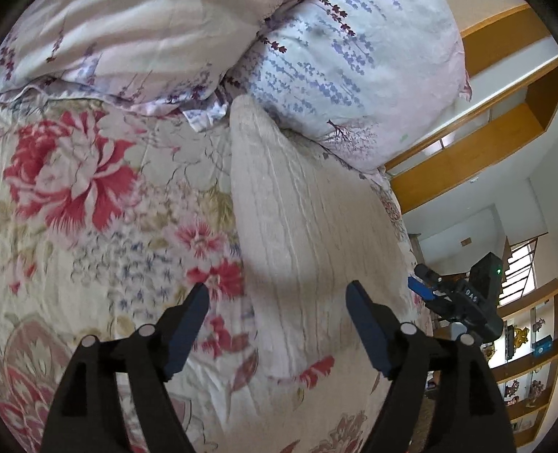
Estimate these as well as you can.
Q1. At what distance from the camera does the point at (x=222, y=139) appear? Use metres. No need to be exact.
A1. 0.21 m

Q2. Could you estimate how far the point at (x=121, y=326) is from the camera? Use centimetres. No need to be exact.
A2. 10 cm

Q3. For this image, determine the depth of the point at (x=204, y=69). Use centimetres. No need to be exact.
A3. 16 cm

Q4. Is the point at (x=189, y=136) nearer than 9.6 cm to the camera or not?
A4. no

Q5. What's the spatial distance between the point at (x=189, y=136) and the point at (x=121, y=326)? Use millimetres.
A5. 170 mm

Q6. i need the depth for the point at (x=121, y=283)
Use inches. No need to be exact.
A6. 4 in

